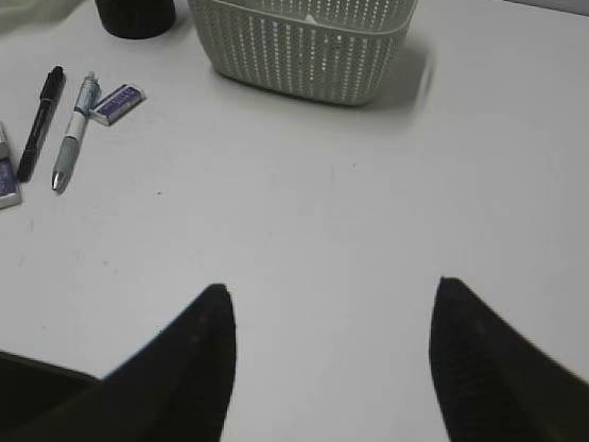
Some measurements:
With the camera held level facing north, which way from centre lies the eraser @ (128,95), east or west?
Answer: west
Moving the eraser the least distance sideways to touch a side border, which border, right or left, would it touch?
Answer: left
